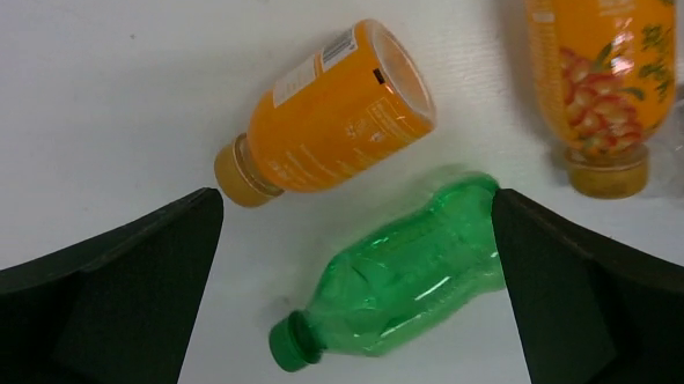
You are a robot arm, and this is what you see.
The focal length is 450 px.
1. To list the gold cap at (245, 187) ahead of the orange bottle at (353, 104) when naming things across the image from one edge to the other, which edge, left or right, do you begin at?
left
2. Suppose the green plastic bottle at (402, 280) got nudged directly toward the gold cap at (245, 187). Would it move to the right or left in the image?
left
